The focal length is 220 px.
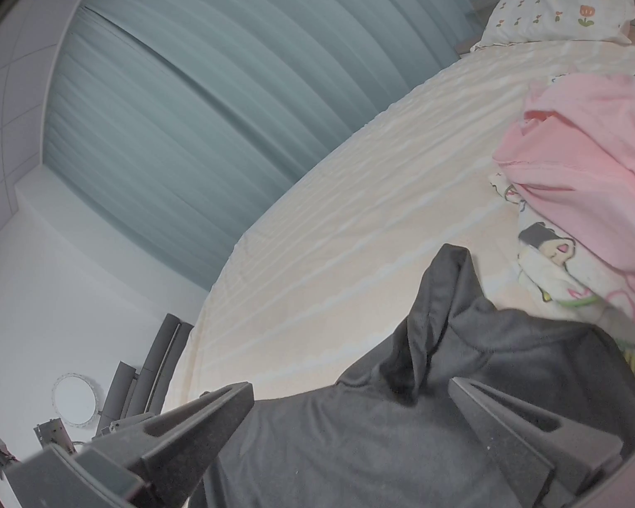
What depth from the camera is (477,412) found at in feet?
0.17

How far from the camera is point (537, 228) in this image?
3.85 inches

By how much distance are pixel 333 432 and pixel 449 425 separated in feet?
0.33

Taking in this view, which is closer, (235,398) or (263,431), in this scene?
(235,398)

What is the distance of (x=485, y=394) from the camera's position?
5.6 cm

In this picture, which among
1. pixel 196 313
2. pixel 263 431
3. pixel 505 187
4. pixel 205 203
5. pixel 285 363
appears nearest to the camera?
pixel 505 187

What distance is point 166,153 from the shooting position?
4.458ft

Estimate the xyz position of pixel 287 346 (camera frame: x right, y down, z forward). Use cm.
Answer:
(-4.4, 12.8, 28.5)

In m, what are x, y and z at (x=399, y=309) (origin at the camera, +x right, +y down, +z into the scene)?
(0.077, 0.051, 0.188)

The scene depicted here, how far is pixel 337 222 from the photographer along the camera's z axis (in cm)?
41.4

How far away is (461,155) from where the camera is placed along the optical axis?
0.831 ft

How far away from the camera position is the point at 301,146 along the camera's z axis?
1.28 meters

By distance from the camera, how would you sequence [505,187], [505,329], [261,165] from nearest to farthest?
[505,329] → [505,187] → [261,165]

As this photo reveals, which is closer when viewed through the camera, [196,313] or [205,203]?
[205,203]

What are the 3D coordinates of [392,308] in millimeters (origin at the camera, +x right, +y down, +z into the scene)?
(72, 52, 196)

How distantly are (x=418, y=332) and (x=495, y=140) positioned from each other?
0.927ft

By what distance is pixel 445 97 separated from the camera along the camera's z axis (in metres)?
0.44

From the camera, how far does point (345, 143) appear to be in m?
0.88

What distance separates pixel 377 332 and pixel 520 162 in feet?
0.62

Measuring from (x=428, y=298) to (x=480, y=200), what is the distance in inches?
5.14

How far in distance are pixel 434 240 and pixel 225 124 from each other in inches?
57.93

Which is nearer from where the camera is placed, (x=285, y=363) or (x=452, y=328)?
(x=452, y=328)

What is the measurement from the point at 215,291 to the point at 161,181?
1.20 metres
